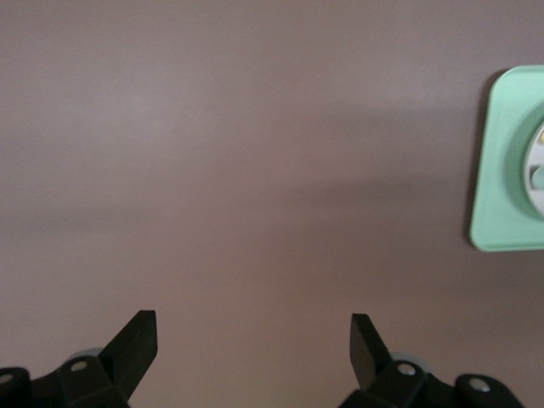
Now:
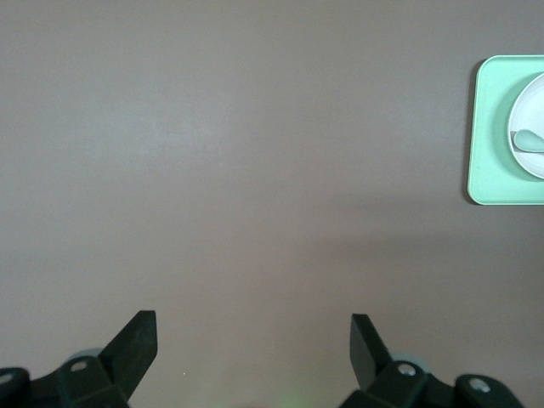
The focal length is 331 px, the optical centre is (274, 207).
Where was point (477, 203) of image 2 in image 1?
[480, 247]
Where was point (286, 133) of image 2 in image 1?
[246, 174]
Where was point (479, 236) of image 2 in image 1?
[481, 283]
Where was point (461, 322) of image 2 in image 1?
[454, 373]
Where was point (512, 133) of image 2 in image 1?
[530, 165]
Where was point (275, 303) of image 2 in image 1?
[244, 364]
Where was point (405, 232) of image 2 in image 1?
[393, 283]
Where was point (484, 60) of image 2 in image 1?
[500, 71]
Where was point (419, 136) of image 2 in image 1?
[414, 171]
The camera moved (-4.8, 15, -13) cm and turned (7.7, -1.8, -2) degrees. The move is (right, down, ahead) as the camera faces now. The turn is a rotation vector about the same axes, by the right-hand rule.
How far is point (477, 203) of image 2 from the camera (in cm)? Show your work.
In image 1: (480, 247)
Lens distortion: small
With the camera's turn undone = (480, 247) rotated by (-7.7, 1.8, 2) degrees = (498, 302)
Disparity in y = 302 − 203 = 99 px
Pixels from centre = 302 − 207 = 95 px
Depth = (focal length × move down − pixels from centre × move ahead) ÷ disparity = (331 × 15 − 95 × (-13)) ÷ 99 = (4965 − (-1235)) ÷ 99 = 6200 ÷ 99 = 62.6 cm
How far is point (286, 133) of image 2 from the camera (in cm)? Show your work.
In image 1: (246, 174)
Lens distortion: small
With the camera's turn undone = (246, 174) rotated by (-7.7, 1.8, 2) degrees = (257, 218)
Disparity in y = 218 − 133 = 85 px
Pixels from centre = 218 − 207 = 11 px
Depth = (focal length × move down − pixels from centre × move ahead) ÷ disparity = (331 × 15 − 11 × (-13)) ÷ 85 = (4965 − (-143)) ÷ 85 = 5108 ÷ 85 = 60.1 cm
